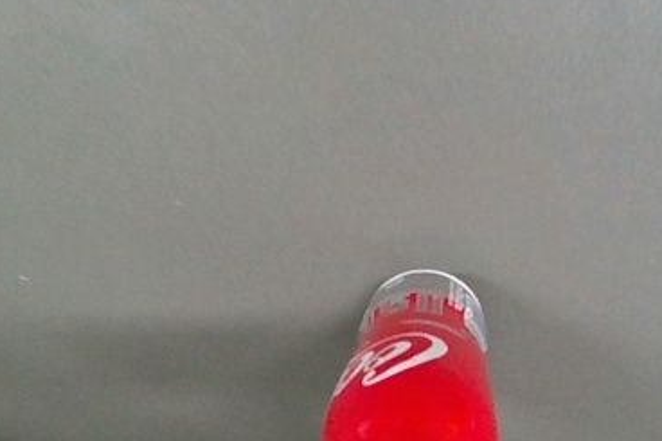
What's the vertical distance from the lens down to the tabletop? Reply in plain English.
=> It's 31.1 centimetres up.
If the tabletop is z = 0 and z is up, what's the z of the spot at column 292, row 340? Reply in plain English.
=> Its height is 0.0 centimetres.
